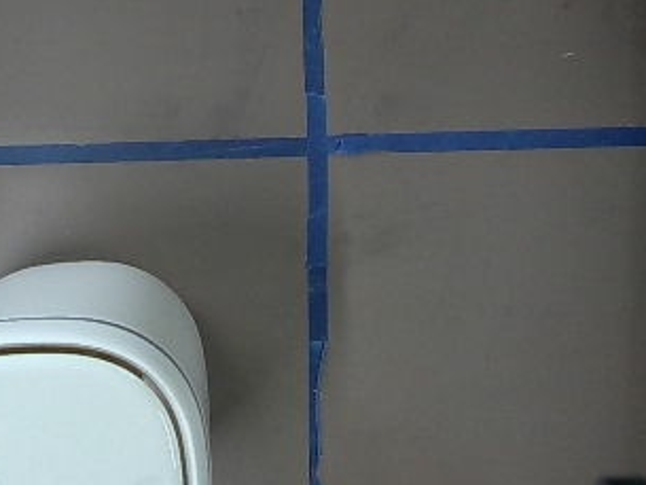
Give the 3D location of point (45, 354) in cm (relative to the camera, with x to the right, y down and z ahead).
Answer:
(-10.2, 4.2, 35.8)

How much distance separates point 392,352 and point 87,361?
20.0 cm

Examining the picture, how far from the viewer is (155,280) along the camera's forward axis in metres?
0.478

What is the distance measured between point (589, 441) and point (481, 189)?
0.480 feet

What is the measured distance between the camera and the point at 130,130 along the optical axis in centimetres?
47.9

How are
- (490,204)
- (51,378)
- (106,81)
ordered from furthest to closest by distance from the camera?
(490,204), (106,81), (51,378)

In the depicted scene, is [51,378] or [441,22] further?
[441,22]

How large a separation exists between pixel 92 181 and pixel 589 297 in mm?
260

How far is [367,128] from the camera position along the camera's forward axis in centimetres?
49.0

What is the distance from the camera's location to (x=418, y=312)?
514 millimetres

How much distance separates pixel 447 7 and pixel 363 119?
0.068 metres

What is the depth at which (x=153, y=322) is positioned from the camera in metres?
0.409

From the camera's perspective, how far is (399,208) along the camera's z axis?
501 millimetres

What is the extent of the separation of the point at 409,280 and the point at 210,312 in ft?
0.337

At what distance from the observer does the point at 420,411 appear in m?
0.527

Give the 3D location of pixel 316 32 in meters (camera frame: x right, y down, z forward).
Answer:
(-0.003, -0.103, 0.476)

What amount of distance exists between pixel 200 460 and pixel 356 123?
0.623ft

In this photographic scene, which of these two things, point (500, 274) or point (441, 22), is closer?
point (441, 22)

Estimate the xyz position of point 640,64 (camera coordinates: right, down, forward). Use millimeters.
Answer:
(156, -88, 493)

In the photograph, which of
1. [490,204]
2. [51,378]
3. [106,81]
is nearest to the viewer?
[51,378]

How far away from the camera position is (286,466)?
0.528m

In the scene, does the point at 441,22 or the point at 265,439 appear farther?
the point at 265,439

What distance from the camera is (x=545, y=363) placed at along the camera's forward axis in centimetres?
52.6
